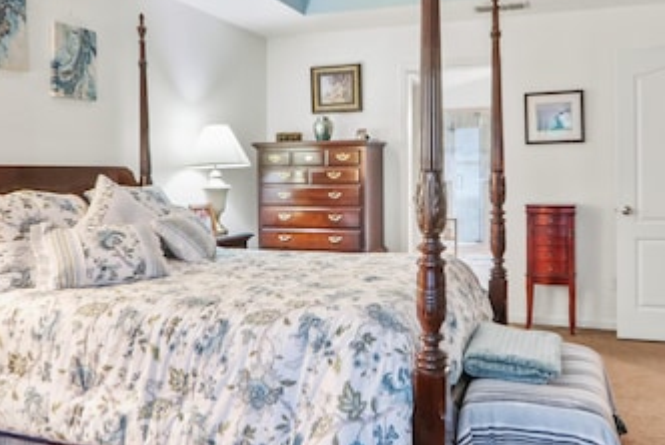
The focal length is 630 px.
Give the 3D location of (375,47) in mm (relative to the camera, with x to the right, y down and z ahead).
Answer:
(372, -1480, 5284)

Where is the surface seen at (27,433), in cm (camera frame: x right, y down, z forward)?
(-107, 74, 234)

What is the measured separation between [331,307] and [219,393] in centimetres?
45

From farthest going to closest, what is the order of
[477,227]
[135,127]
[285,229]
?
[477,227]
[285,229]
[135,127]

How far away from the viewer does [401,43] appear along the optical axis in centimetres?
519

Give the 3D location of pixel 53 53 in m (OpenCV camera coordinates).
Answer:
(-1.49, -0.92, 3.50)

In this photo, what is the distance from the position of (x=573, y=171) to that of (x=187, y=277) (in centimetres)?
327

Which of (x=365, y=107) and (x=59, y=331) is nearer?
(x=59, y=331)

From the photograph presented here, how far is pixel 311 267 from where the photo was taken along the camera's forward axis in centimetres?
294

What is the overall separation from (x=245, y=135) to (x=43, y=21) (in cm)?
204

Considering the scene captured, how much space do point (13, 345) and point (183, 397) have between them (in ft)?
2.39

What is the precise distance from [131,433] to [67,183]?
1776 millimetres

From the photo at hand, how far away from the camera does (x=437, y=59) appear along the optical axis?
1782 mm

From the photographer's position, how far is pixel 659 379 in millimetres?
3573

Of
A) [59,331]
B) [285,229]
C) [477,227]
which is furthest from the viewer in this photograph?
[477,227]

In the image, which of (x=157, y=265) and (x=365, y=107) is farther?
(x=365, y=107)

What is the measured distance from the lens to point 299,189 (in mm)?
4942

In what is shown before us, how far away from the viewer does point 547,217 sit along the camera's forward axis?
4.60 meters

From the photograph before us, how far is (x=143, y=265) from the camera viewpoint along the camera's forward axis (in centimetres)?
271

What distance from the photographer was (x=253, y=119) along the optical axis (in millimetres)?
5415

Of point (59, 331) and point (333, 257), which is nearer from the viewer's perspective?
point (59, 331)

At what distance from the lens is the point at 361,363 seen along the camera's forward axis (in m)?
1.85

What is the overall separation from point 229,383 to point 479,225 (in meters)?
6.53
